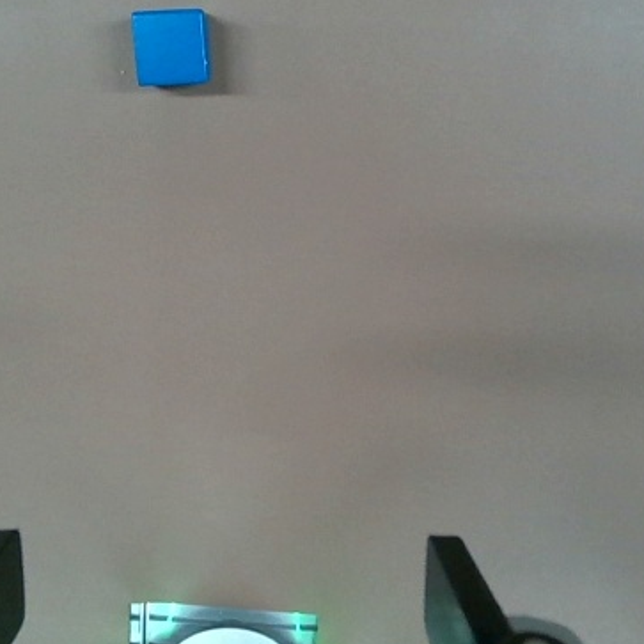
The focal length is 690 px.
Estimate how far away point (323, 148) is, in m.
0.55
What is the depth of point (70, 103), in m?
0.54
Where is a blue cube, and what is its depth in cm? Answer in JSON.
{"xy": [172, 36], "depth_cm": 47.6}
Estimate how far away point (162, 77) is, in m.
0.48
